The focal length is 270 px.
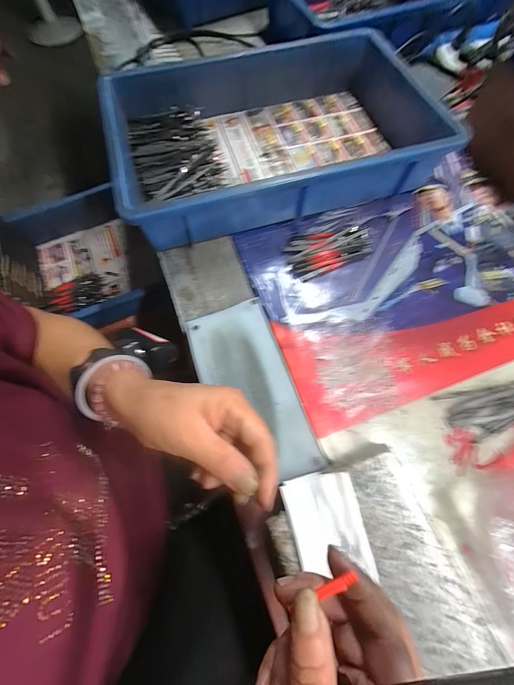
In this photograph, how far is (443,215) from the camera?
0.39 meters

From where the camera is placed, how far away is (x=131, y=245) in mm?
595

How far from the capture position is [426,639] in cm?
20.2

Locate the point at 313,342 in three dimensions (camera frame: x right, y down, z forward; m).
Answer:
(0.066, 0.000, 0.313)

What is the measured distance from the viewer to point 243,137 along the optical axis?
443 mm

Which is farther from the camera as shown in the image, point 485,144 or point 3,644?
point 485,144

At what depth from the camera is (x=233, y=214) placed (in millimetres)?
340

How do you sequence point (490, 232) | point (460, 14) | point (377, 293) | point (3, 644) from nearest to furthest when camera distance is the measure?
1. point (3, 644)
2. point (377, 293)
3. point (490, 232)
4. point (460, 14)

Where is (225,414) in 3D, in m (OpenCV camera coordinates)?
(-0.023, 0.053, 0.198)

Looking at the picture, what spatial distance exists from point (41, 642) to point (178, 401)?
164mm

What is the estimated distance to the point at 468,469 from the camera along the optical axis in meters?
0.27

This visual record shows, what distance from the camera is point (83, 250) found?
591 millimetres

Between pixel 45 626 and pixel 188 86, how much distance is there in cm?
65.2

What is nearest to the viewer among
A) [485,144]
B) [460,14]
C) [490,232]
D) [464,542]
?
[464,542]

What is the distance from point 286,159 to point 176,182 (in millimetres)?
181

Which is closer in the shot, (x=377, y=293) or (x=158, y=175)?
(x=377, y=293)

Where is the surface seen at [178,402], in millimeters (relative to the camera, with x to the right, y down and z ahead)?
(-57, 44, 194)

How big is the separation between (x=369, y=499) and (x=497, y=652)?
5.02 inches

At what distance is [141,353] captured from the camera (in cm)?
27.4

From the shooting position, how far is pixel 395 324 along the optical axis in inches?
12.72

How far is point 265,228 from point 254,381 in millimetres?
221

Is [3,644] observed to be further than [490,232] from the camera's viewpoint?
No

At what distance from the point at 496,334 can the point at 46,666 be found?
0.48 metres
